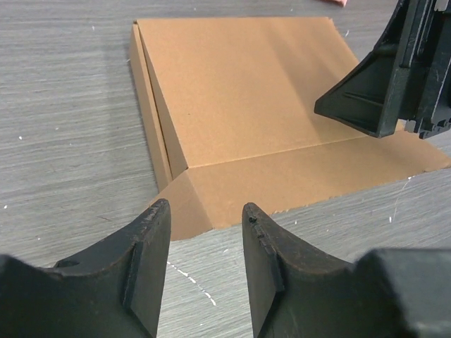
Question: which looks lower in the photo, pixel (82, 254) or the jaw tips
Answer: pixel (82, 254)

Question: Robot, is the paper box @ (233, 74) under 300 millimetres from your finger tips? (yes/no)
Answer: yes

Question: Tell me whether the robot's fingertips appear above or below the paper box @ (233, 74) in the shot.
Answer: below

